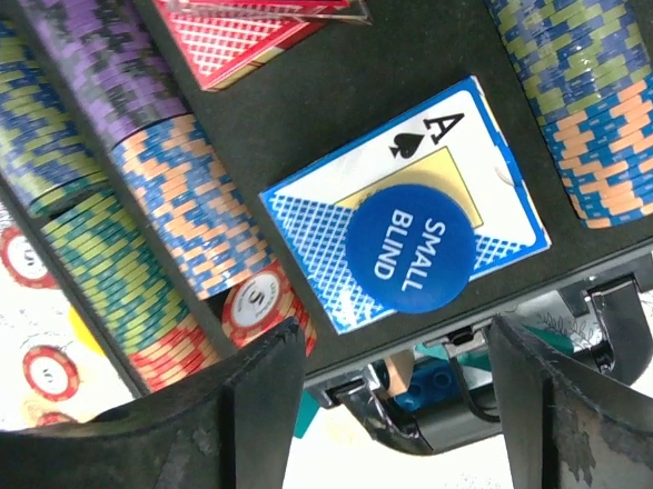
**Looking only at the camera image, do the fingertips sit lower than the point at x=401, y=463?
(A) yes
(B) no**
(B)

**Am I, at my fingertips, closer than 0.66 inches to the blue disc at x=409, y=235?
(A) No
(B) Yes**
(A)

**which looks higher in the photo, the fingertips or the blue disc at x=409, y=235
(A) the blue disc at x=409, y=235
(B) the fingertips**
(A)

